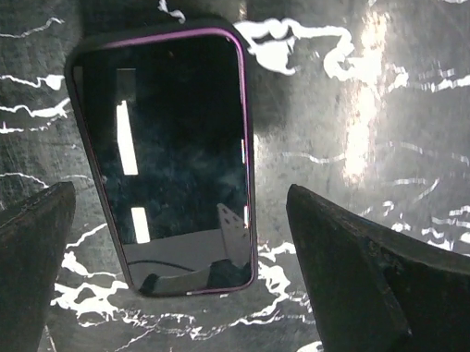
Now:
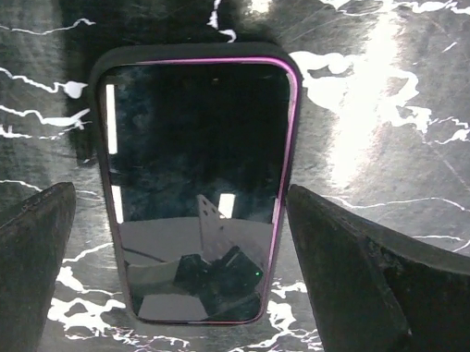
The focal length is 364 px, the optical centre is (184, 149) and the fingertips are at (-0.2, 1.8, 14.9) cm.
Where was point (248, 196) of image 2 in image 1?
[218, 158]
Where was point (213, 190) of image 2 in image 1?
[186, 156]
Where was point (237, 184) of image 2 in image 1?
[206, 147]
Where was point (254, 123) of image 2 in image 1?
[211, 89]
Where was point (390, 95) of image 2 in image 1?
[330, 51]
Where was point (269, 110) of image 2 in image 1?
[223, 76]
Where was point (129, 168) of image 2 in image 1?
[109, 143]
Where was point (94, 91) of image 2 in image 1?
[70, 78]
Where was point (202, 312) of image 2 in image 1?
[198, 281]
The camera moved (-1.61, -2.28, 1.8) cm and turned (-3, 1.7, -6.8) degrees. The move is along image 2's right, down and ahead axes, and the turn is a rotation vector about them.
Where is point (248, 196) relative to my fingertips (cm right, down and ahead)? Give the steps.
Match in image 1: (218, 158)
Lens distortion: small
Without the rotation = (218, 158) rotated by (3, -1.7, 6.8) degrees = (207, 142)
Disparity in y = 142 - 196 = -54 px
Pixels from centre = 142 - 149 = -7 px
Depth = (focal length * move down - pixels from centre * move ahead) / disparity = (364 * (-2.28) - (-7) * 1.8) / (-54) = (-829.92 - (-12.6)) / (-54) = -817.32 / (-54) = 15.1 cm
Right of the camera = (x - centre x) * depth / focal length = (248 - 184) * 15.1 / 364 = 2.7 cm
Down from the camera = (y - centre y) * depth / focal length = (196 - 149) * 15.1 / 364 = 1.9 cm
Offset = (right, down, depth) - fingertips = (2.7, 1.9, 15.1) - (-0.2, 1.8, 14.9) = (2.9, 0.1, 0.2) cm
Between the fingers? maybe
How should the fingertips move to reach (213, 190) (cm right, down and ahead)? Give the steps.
Match in image 1: (186, 156)
Lens distortion: small
Without the rotation = (186, 156) rotated by (3, -1.7, 6.8) degrees = (176, 137)
Disparity in y = 137 - 190 = -53 px
Pixels from centre = 137 - 149 = -12 px
Depth = (focal length * move down - pixels from centre * move ahead) / disparity = (364 * (-2.28) - (-12) * 1.8) / (-53) = (-829.92 - (-21.6)) / (-53) = -808.32 / (-53) = 15.3 cm
Right of the camera = (x - centre x) * depth / focal length = (213 - 184) * 15.3 / 364 = 1.2 cm
Down from the camera = (y - centre y) * depth / focal length = (190 - 149) * 15.3 / 364 = 1.7 cm
Offset = (right, down, depth) - fingertips = (1.2, 1.7, 15.3) - (-0.2, 1.8, 14.9) = (1.4, -0.1, 0.4) cm
Between the fingers? yes
